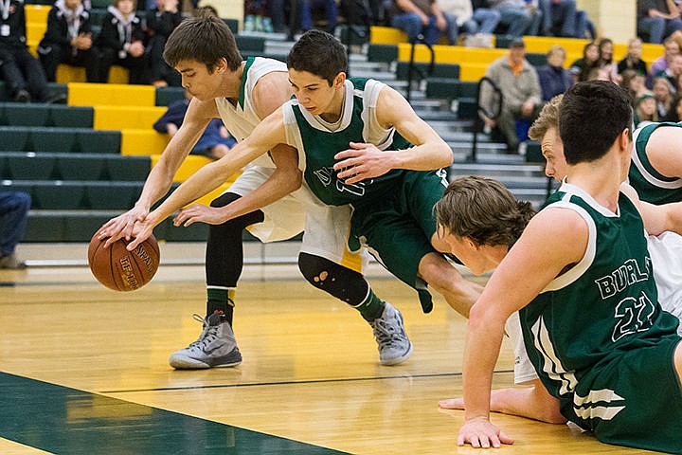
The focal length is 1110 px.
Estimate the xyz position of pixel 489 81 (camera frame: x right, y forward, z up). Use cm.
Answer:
(134, 1005, 132)

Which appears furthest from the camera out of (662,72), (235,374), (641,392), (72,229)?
(662,72)

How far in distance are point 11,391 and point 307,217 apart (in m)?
1.24

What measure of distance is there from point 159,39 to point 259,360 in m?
5.90

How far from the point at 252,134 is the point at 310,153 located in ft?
0.67

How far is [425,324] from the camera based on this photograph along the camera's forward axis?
5.46 metres

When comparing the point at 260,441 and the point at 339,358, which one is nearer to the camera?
the point at 260,441

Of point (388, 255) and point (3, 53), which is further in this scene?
point (3, 53)

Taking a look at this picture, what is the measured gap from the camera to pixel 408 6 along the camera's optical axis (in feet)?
38.0

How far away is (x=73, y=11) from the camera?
31.0 ft

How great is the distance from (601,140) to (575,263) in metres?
0.29

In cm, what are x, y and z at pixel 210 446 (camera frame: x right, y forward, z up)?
(-31, 265, -52)

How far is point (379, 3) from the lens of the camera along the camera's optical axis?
12.3m

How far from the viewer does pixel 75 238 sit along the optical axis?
8031 millimetres

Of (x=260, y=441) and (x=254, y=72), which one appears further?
(x=254, y=72)

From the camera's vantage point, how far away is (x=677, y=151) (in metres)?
3.10

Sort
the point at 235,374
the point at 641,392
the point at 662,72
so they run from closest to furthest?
the point at 641,392
the point at 235,374
the point at 662,72

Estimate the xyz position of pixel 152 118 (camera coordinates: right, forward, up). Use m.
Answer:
(-1.58, 9.30, 0.91)

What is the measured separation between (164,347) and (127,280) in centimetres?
74

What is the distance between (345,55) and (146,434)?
4.91 ft

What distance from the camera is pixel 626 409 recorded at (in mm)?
2689

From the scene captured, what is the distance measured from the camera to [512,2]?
42.1 feet

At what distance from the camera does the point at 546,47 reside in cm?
1272
